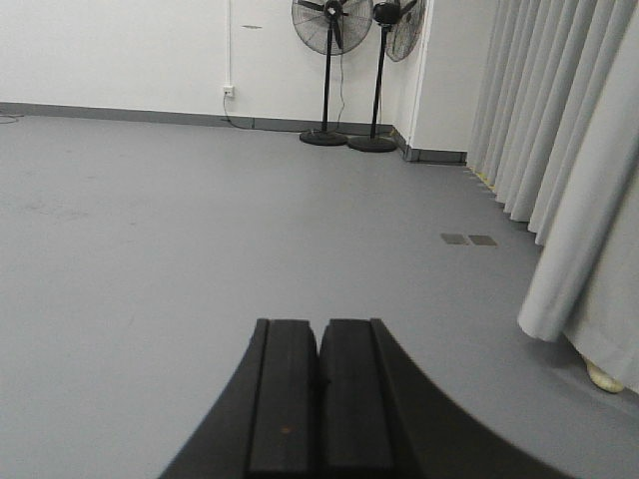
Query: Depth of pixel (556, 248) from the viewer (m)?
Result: Approximately 1.390 m.
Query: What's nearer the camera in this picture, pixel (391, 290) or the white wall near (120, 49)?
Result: Pixel (391, 290) is nearer the lens.
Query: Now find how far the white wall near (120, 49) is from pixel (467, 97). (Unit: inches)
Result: Straight line: 103.9 in.
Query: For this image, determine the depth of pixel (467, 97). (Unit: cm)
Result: Estimated at 330.4 cm.
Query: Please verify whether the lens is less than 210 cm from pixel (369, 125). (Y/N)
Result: N.
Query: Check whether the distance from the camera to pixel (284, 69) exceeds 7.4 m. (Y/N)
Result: N.
